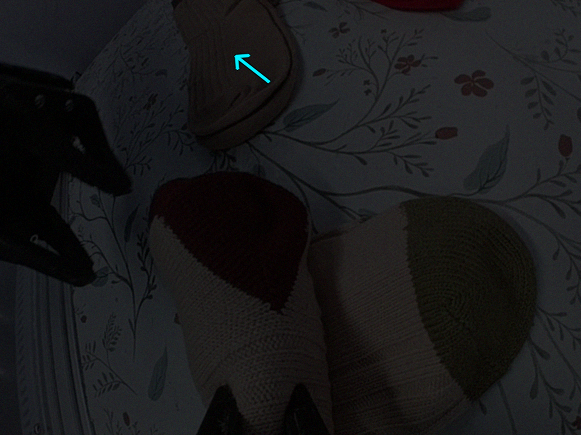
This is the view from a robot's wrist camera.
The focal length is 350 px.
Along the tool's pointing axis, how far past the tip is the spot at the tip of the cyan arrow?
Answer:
182 millimetres
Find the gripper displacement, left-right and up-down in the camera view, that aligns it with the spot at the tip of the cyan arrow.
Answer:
left: 15 millimetres, up: 96 millimetres
